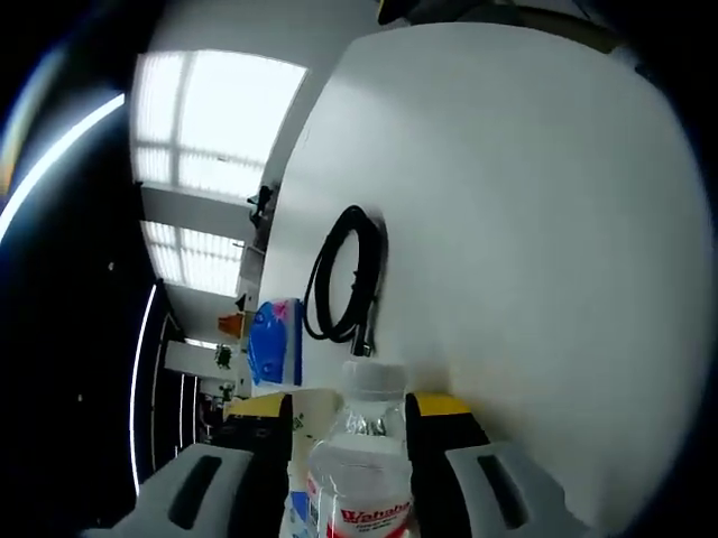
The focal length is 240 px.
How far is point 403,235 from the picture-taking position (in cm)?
17.2

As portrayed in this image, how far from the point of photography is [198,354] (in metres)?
4.634

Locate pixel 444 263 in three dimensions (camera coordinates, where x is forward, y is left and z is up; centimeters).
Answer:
(13.0, -5.2, 1.2)

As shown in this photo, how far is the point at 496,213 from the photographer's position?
0.102m

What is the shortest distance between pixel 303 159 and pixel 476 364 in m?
0.918

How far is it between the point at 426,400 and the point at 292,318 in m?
0.290

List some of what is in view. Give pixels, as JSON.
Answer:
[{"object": "bottle", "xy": [356, 471]}]

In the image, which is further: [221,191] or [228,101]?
[221,191]

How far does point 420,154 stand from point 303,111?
2218 millimetres

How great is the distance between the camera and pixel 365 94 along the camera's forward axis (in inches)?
13.16

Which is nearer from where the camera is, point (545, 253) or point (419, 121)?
point (545, 253)

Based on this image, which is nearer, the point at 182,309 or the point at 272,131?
the point at 272,131

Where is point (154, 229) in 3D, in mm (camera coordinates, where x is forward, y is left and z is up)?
(2858, 3379, 922)

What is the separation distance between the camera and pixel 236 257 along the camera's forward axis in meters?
3.733

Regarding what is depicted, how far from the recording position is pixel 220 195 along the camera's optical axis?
2.569 meters

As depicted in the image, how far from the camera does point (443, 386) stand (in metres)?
0.112

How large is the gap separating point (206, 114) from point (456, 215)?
2.679 metres

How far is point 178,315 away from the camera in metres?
4.874
